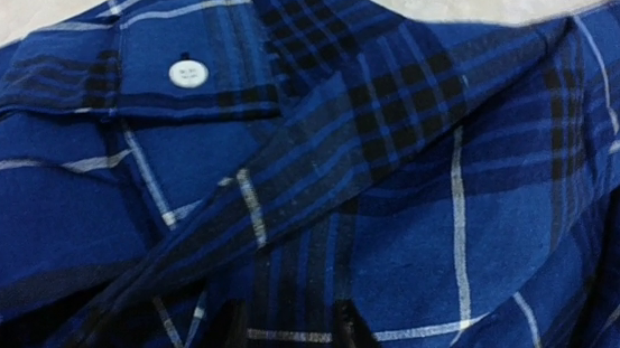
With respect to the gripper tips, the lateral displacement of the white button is 3.5 centimeters left.
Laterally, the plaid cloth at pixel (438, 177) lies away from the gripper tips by 4.8 centimeters right.
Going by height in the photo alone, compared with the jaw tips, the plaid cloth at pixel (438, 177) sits higher.
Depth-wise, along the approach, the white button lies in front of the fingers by 5.9 centimeters.
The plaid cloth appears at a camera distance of 11.5 centimeters.
